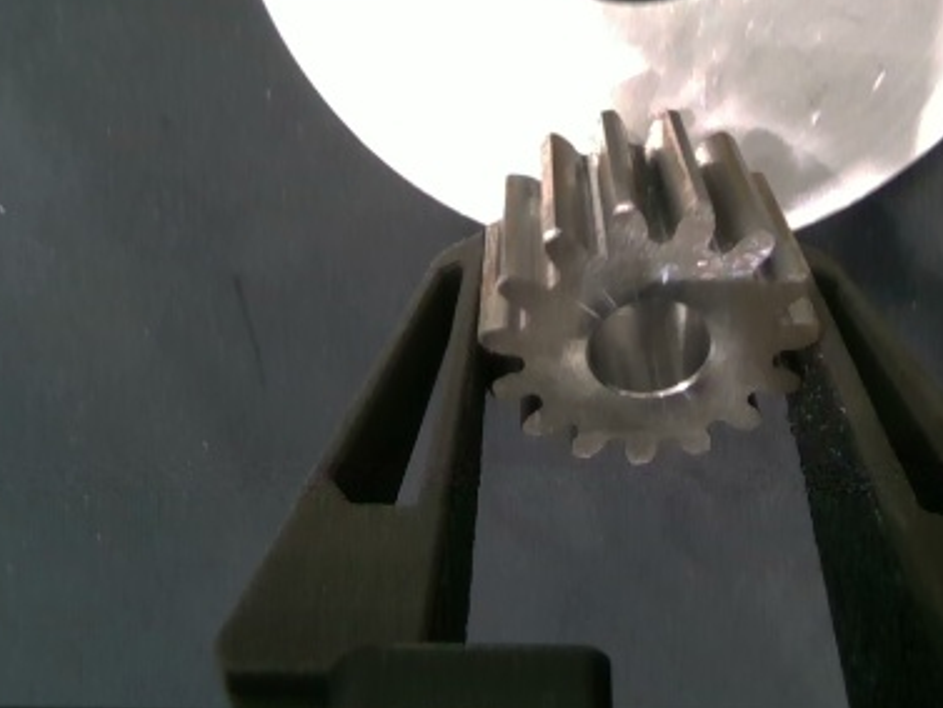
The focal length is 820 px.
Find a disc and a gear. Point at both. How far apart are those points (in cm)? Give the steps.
Disc: at (831, 53), depth ≈ 13.7 cm
Gear: at (649, 278), depth ≈ 9.5 cm
Difference in the image plane ≈ 5.3 cm
Depth difference = 13.7 - 9.5 = 4.2 cm
Distance = √(difference in the image plane² + depth difference²) = √(5.3² + 4.2²) = 6.8 cm
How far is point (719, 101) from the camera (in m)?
0.141
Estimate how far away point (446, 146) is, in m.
0.149
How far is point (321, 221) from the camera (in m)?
0.162
